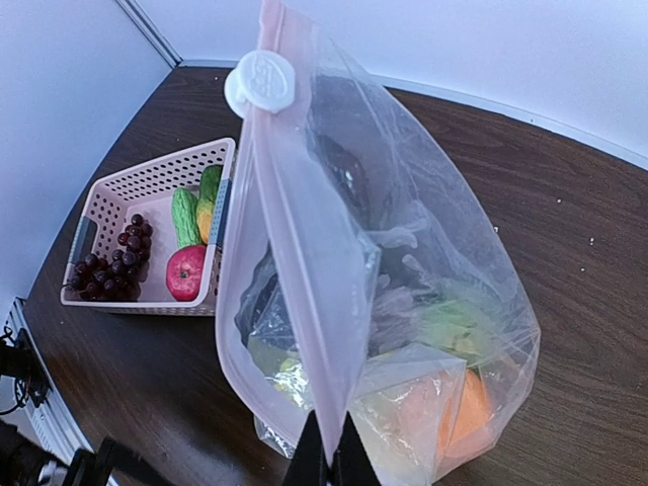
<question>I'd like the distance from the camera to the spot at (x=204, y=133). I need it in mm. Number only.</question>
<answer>551</answer>
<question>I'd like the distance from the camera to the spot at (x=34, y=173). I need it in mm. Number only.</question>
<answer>554</answer>
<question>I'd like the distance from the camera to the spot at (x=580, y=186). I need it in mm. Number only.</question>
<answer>320</answer>
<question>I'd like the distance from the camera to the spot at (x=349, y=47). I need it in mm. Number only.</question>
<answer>459</answer>
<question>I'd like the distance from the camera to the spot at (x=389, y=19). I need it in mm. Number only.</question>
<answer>379</answer>
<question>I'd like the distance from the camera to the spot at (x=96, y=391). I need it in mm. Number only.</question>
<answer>415</answer>
